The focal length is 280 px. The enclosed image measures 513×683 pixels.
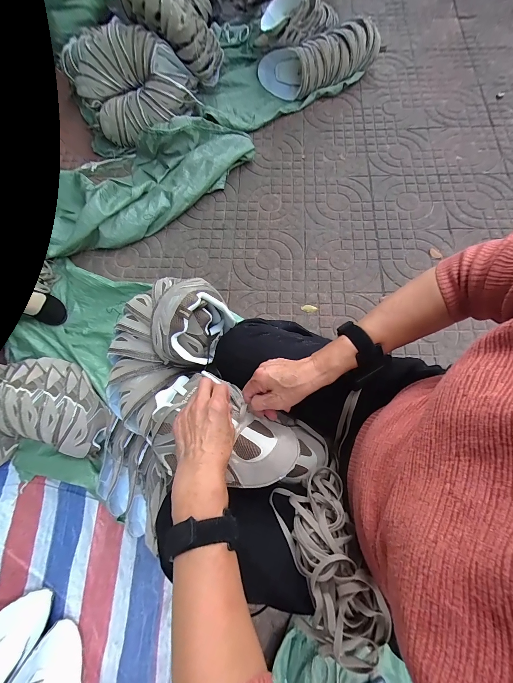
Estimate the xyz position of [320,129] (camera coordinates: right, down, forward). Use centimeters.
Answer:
(25.1, -82.8, 108.4)

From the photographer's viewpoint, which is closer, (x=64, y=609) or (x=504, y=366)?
(x=504, y=366)

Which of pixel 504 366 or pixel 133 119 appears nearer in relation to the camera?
pixel 504 366

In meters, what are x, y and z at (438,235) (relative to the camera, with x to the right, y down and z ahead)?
(0.614, -0.358, 0.938)

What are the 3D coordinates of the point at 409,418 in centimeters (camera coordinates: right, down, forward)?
(17.1, 8.7, 31.0)

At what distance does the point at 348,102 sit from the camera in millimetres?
1117

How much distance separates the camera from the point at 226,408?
349mm

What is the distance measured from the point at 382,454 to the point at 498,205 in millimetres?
1125

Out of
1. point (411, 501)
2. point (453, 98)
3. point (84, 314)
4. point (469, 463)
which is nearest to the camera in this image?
point (469, 463)

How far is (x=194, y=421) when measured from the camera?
33.8 cm

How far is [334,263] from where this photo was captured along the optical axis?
929 millimetres

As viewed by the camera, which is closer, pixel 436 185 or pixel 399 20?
pixel 436 185

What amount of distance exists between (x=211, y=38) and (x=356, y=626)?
5.013 feet

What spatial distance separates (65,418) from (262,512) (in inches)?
20.23

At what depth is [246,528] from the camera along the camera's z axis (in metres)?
0.379

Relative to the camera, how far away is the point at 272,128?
3.512ft

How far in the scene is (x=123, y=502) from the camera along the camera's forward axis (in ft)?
2.171

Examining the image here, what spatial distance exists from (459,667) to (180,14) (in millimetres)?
1399

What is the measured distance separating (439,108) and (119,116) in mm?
1214

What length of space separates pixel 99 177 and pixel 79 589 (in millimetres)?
1254

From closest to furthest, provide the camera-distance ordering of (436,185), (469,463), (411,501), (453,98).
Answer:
(469,463) < (411,501) < (436,185) < (453,98)

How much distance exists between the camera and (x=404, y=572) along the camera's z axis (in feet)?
0.654

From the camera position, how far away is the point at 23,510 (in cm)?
70.6
